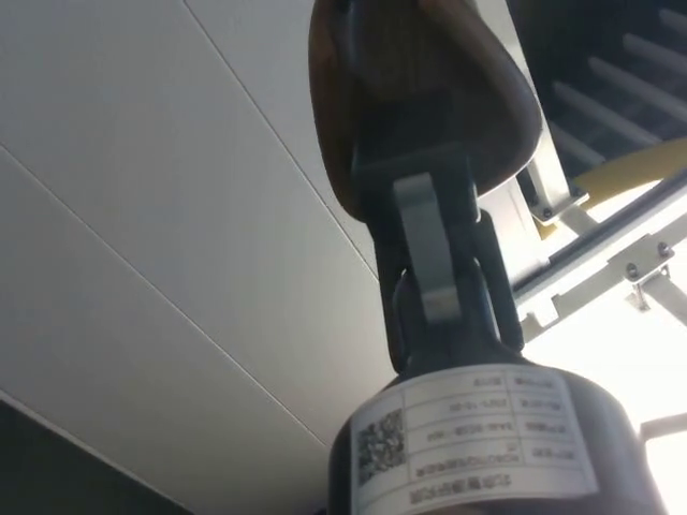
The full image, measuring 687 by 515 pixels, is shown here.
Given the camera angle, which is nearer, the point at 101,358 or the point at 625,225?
the point at 101,358

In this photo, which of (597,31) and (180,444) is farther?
(597,31)

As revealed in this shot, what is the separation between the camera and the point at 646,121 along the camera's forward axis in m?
2.186

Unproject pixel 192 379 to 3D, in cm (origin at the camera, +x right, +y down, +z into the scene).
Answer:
(-30.4, 21.9, 130.0)

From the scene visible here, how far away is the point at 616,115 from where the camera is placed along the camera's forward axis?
2.176 meters

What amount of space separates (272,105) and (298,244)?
0.899 ft

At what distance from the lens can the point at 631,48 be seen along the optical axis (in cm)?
221.9

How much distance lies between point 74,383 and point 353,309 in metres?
0.544

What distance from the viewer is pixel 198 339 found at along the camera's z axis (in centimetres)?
124.3

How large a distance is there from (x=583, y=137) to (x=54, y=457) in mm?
1880

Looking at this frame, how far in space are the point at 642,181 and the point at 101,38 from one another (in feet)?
4.198

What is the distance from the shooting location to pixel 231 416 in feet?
4.596

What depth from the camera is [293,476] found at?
1602 millimetres

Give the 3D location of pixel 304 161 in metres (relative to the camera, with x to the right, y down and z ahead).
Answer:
(-0.068, -0.177, 1.069)

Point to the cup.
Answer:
[419, 87]

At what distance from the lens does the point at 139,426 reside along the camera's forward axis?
4.412 ft

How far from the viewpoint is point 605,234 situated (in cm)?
145.7

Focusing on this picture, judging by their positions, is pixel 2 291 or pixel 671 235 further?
pixel 671 235
